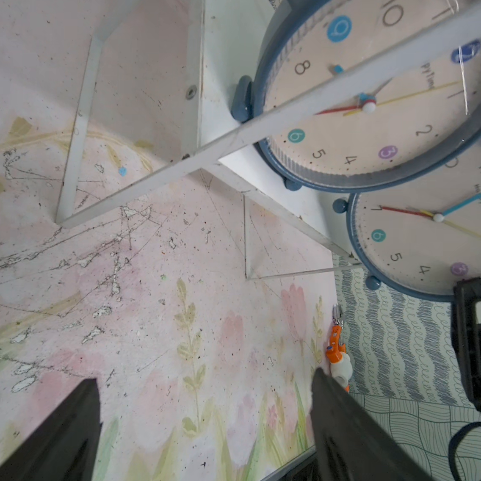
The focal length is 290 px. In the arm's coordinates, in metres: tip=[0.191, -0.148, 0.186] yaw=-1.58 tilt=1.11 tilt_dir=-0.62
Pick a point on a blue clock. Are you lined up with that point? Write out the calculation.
Blue clock: at (386, 136)
Going straight down, the gripper lands at: (22, 369)
Error right in the picture ~ 0.094 m
Error up in the picture ~ 0.122 m
Picture right, in the arm's axes = (cos(yaw), sin(yaw)) = (cos(-1.58), sin(-1.58)) = (-0.009, -1.000)
Picture up, in the arm's axes = (-sin(yaw), cos(yaw)) = (1.000, -0.009)
Move = error right * picture right + error up * picture up = 0.094 * (-0.009, -1.000) + 0.122 * (1.000, -0.009) = (0.121, -0.095) m
New position = tip + move = (0.191, -0.148) + (0.121, -0.095) = (0.312, -0.243) m
Length of the move = sqrt(0.121**2 + (-0.095)**2) = 0.154 m
Lined up (within 0.02 m)? 0.154 >= 0.02, so no
